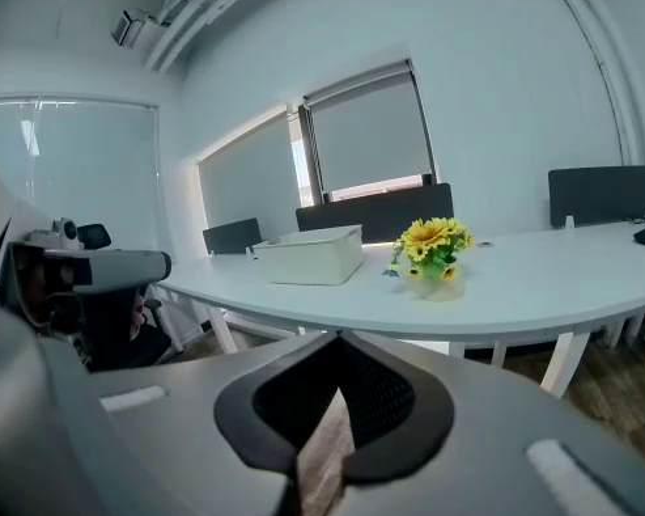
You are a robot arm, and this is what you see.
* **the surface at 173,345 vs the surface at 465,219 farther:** The surface at 173,345
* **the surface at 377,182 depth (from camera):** 106.3 centimetres
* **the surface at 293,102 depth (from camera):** 110.9 centimetres
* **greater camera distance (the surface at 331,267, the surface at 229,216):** The surface at 229,216
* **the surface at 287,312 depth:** 49.6 centimetres
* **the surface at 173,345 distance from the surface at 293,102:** 218.6 centimetres
